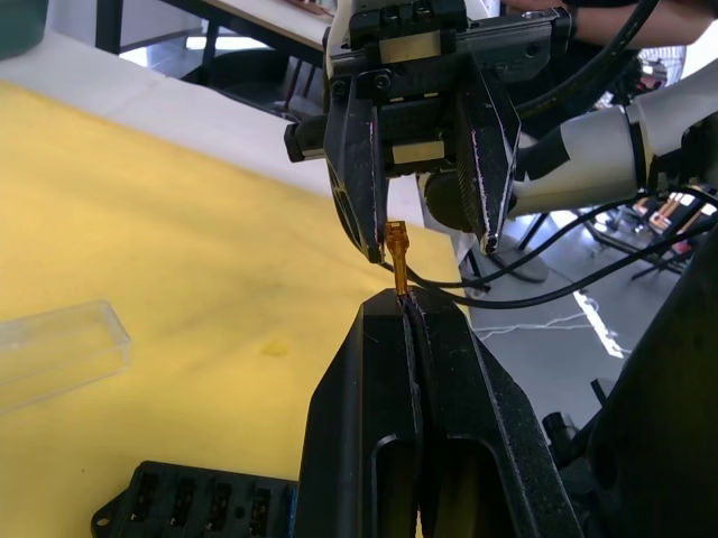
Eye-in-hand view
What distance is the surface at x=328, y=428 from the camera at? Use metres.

Around 0.061 metres.

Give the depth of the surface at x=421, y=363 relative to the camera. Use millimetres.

Around 68 millimetres.

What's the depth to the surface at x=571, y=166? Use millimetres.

Around 310 millimetres.

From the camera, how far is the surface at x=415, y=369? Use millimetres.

Around 68 millimetres.

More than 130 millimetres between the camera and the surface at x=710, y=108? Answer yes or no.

Yes.

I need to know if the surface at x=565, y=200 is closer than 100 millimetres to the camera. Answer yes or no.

No.

